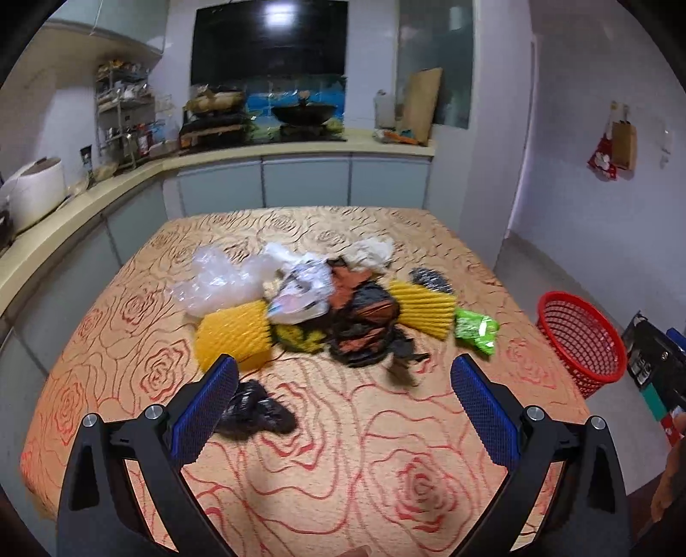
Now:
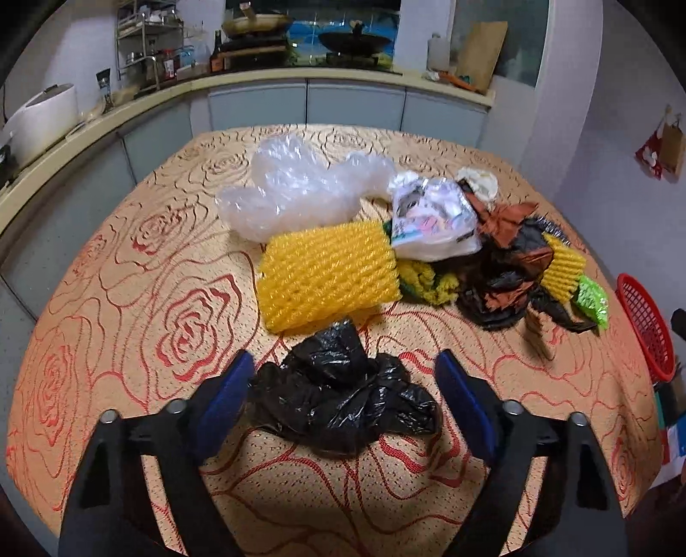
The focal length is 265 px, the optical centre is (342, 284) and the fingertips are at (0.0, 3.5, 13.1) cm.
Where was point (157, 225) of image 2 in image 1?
[138, 304]
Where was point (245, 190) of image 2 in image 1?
[186, 285]
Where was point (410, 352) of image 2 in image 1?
[286, 383]
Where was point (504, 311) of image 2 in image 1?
[361, 352]
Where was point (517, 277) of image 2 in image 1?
[364, 327]
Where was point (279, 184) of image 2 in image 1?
[206, 280]
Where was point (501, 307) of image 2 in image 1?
[353, 350]
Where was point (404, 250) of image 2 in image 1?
[276, 319]
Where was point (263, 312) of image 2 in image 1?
[198, 360]
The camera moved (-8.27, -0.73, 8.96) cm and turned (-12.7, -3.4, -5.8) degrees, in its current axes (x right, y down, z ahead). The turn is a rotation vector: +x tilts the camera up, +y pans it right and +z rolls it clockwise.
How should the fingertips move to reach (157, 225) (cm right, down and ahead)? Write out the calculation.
Match in image 1: (138, 304)
Lens distortion: too large to triangulate
Depth ≈ 21.5 cm
Right of the camera ≈ -18.6 cm
Down from the camera ≈ -6.0 cm
Offset = (right, down, depth) - fingertips = (-18.6, -6.0, 21.5) - (0.0, 3.5, 13.1) = (-18.6, -9.5, 8.4) cm
Between the fingers? no
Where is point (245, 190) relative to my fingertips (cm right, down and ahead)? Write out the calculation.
Match in image 1: (186, 285)
Lens distortion: too large to triangulate
Depth ≈ 15.9 cm
Right of the camera ≈ -6.4 cm
Down from the camera ≈ -6.3 cm
Offset = (right, down, depth) - fingertips = (-6.4, -6.3, 15.9) - (0.0, 3.5, 13.1) = (-6.4, -9.8, 2.8) cm
Between the fingers? no
